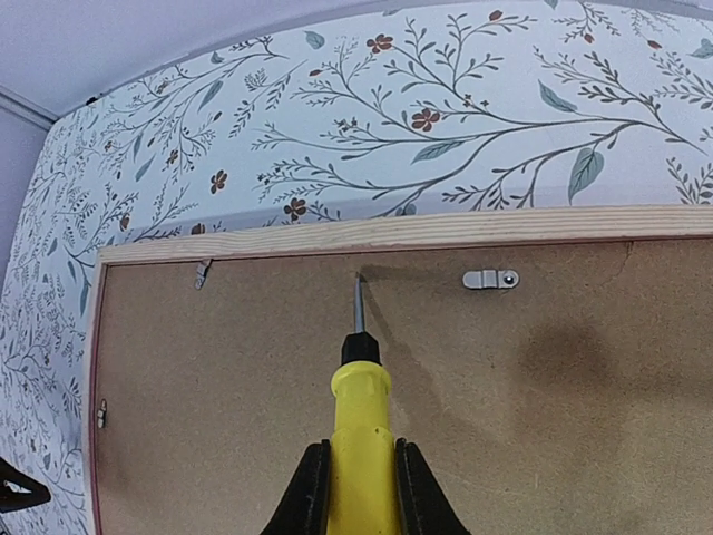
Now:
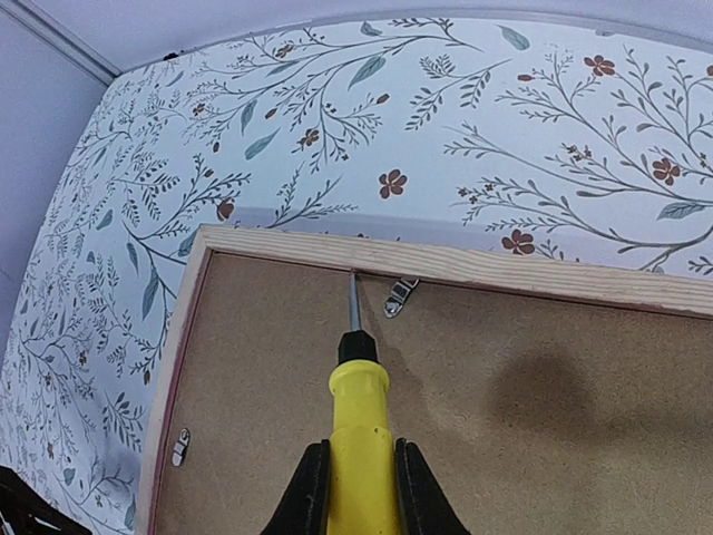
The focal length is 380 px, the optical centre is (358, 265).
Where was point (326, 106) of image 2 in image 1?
[184, 129]
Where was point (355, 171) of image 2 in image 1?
[198, 177]
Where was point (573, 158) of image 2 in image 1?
[341, 130]
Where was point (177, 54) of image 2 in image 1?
[96, 97]
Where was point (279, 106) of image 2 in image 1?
[156, 135]
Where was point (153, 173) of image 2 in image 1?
[81, 203]
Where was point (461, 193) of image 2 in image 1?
[259, 178]
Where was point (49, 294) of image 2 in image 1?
[19, 317]
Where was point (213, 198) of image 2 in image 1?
[117, 215]
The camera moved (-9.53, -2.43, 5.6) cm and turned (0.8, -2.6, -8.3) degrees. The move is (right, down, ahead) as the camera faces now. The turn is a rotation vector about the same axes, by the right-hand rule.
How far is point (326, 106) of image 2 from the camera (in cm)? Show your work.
Match in image 1: (184, 129)
Lens distortion: too large to triangulate
Estimated depth ≈ 23.6 cm
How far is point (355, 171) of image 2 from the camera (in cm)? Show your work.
Match in image 1: (198, 177)
Lens distortion: too large to triangulate
Estimated depth ≈ 21.0 cm
